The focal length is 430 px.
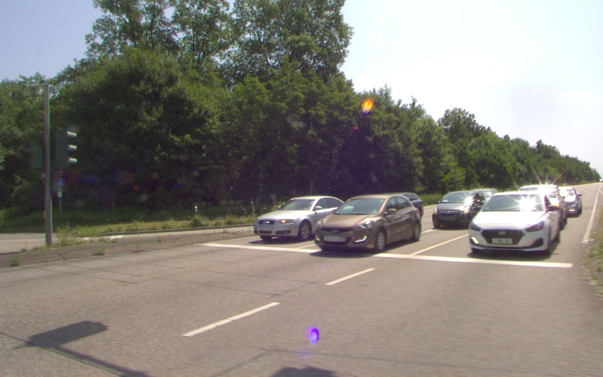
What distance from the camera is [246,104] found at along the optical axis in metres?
32.2

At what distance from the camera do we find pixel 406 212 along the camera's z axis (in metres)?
12.4

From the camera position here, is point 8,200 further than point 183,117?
Yes

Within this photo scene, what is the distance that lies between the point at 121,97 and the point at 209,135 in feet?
20.0

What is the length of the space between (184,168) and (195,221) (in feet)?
24.8

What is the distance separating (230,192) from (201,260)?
20858mm

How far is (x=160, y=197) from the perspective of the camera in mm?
28511

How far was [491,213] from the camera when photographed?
1016 centimetres

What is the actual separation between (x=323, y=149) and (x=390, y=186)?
10.1 m

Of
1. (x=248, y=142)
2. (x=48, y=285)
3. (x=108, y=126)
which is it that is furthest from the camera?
(x=248, y=142)

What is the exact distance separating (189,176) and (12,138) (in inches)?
700

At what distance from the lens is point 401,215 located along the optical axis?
39.5 ft

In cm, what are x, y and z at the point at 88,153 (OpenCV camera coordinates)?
(-1391, -218, 2935)

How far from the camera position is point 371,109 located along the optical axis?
33494mm

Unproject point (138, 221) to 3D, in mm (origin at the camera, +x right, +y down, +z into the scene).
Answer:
(-9687, 1875, 26444)

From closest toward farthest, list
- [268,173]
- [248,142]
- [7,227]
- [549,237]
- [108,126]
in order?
[549,237] → [7,227] → [108,126] → [248,142] → [268,173]

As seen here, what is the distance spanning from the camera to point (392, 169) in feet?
122

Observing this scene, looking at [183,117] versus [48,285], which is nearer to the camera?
[48,285]

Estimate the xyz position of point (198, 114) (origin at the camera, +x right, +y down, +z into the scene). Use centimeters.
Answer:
(-705, -495, 3038)

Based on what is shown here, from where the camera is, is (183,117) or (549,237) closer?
(549,237)

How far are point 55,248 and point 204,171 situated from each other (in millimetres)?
17389

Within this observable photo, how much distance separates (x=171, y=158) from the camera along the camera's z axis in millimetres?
28356

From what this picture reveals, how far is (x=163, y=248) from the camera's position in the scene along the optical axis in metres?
13.3
